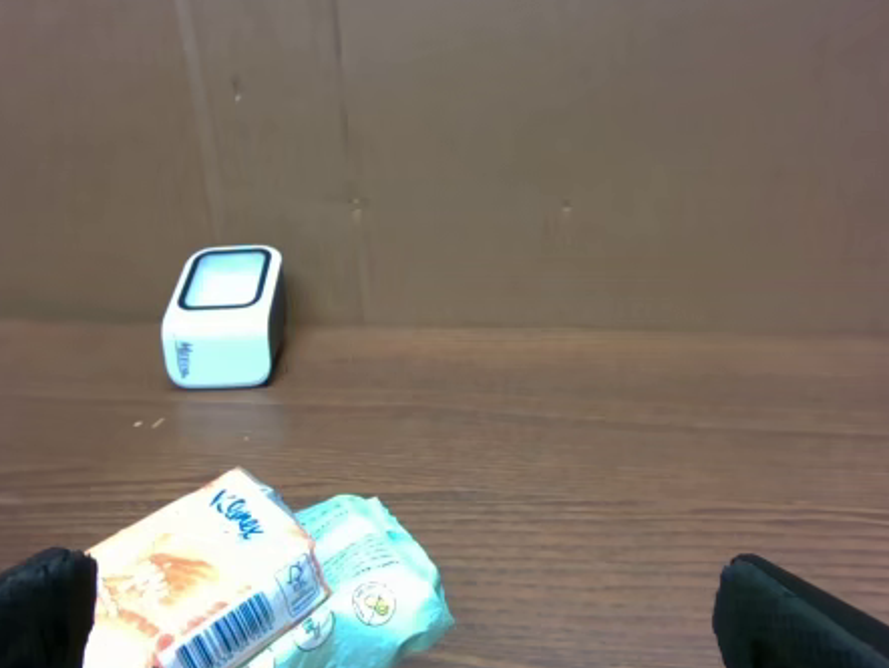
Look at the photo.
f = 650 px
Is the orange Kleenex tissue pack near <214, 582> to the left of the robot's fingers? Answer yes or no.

Yes

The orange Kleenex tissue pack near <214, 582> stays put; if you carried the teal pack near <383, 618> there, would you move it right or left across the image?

left

